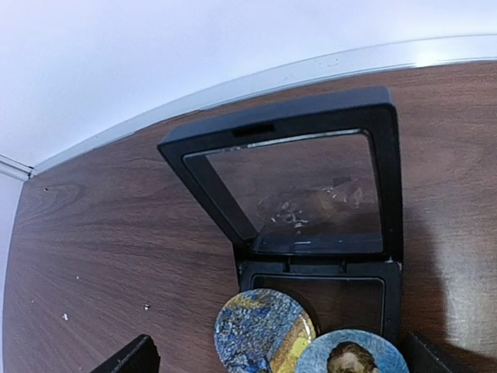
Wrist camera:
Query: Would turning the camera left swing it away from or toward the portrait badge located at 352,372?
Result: away from
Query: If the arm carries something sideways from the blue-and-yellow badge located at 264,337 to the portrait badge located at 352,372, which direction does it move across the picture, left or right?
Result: right
